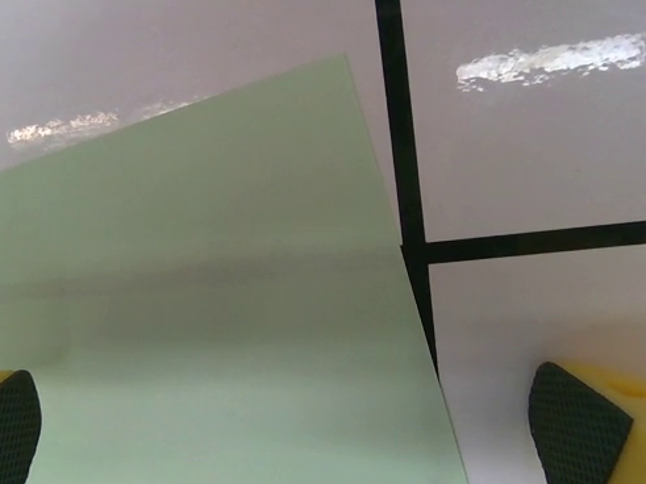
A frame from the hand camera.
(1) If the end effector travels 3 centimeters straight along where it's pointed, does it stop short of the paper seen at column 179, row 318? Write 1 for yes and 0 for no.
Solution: 0
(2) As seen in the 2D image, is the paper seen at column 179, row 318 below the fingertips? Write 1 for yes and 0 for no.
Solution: 0
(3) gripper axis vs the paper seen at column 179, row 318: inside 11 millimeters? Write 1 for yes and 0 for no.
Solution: 0
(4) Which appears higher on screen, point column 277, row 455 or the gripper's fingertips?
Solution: the gripper's fingertips
